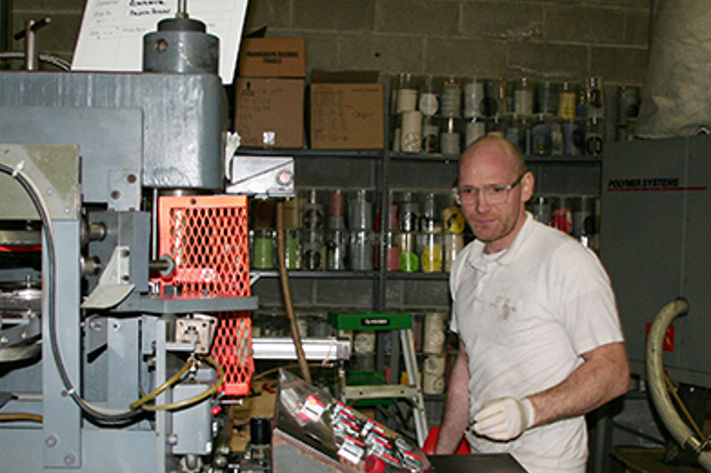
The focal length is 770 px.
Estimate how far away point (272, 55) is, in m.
3.684
